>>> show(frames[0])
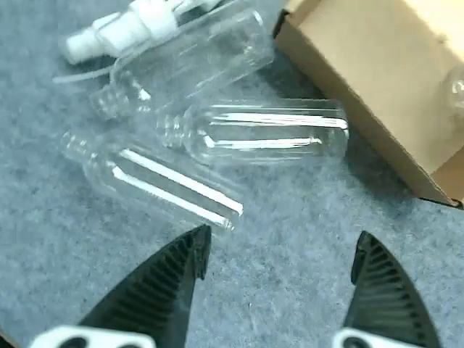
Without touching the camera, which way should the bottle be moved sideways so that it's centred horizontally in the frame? Right.
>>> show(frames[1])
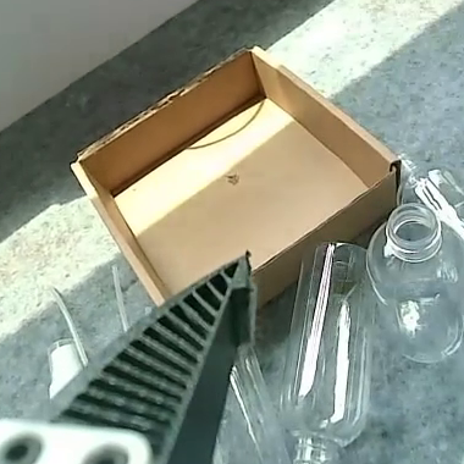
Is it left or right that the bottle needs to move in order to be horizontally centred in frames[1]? Left.
